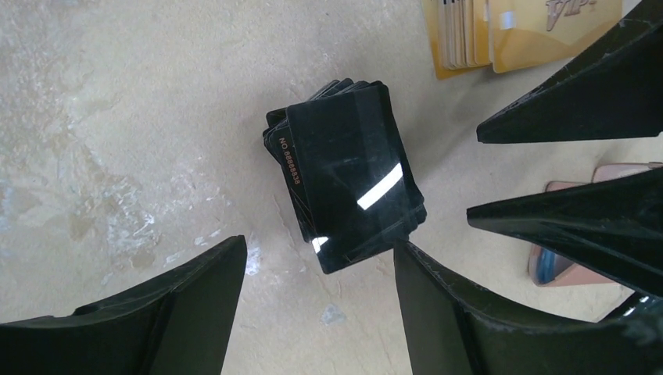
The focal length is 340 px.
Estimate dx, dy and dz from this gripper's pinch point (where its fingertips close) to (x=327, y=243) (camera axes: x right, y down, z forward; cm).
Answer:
(0.3, 0.5, 3.7)

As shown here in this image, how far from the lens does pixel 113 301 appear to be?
0.255ft

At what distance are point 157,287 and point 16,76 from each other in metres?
0.159

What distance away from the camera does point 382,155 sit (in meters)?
0.181

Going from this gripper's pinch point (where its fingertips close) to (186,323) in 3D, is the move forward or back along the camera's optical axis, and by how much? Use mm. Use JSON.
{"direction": "back", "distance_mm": 61}

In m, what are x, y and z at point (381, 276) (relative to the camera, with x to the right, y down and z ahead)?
(0.031, 0.060, 0.235)

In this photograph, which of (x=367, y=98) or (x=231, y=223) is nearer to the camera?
(x=367, y=98)

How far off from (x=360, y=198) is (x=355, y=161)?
21 mm

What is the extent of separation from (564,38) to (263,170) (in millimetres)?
189

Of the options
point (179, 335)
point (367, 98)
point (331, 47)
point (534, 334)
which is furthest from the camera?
point (331, 47)

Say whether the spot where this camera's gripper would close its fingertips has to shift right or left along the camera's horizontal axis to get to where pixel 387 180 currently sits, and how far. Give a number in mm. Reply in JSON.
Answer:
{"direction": "right", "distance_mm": 36}

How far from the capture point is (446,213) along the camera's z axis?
23.4 centimetres

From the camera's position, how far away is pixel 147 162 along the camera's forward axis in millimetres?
186

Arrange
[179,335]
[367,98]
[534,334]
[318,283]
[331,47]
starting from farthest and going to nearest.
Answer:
1. [318,283]
2. [331,47]
3. [367,98]
4. [179,335]
5. [534,334]

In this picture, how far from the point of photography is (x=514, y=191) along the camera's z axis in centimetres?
24.2

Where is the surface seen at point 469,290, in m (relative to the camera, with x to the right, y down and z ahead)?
(0.035, 0.026, 0.088)

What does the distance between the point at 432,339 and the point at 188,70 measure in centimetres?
17.4

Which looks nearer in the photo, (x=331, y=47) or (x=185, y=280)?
(x=185, y=280)

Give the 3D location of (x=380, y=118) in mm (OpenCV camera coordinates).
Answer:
(23, -38, 176)

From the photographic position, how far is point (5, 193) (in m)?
0.175

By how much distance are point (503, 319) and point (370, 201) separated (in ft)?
0.407

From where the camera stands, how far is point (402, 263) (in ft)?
0.423

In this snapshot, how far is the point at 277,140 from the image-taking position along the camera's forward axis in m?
0.168

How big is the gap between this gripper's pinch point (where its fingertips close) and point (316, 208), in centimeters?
3.5

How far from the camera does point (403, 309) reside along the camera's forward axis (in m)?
0.125

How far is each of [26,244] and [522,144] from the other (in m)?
0.312

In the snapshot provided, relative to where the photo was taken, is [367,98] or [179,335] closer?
[179,335]
